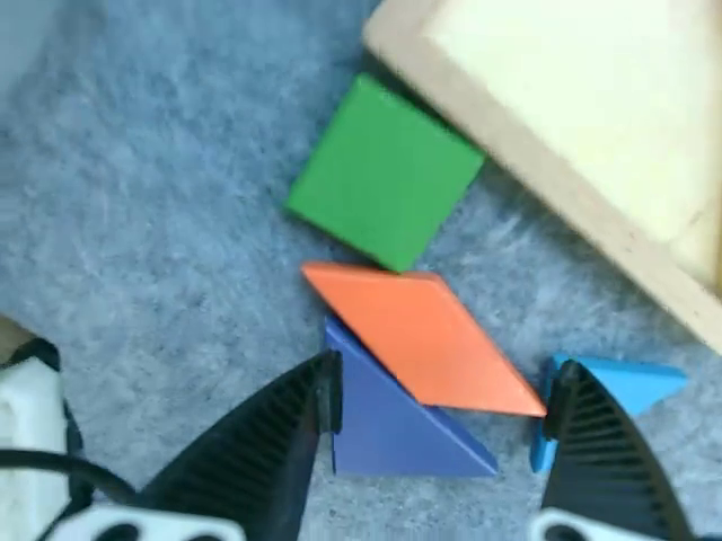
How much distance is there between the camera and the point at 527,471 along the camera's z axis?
0.152m

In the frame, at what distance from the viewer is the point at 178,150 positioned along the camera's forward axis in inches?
4.99

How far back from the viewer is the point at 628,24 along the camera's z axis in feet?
0.370

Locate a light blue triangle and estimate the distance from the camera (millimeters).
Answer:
(621, 384), 133 millimeters

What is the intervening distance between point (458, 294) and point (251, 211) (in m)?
0.059

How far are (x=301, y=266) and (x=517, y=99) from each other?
0.066 metres

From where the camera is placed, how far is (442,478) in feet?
0.506

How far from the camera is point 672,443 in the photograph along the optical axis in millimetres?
146

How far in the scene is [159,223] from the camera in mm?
132

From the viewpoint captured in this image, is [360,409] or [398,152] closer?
[398,152]

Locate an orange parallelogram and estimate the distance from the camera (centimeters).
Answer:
[434, 339], 13.1 centimeters

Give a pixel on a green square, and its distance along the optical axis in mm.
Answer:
[384,169], 118 mm

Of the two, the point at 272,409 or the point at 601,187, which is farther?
the point at 601,187

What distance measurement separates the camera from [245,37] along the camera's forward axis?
11.9cm

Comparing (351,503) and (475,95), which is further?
(351,503)

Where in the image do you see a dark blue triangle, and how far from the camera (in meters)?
(389, 433), 0.142 meters

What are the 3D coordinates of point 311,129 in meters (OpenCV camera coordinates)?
(-0.015, -0.035, 0.124)

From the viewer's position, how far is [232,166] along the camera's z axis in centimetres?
12.8

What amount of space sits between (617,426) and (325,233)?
0.079 m

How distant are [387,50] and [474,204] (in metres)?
0.042

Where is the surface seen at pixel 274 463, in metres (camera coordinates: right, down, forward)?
(-0.017, 0.033, 0.087)
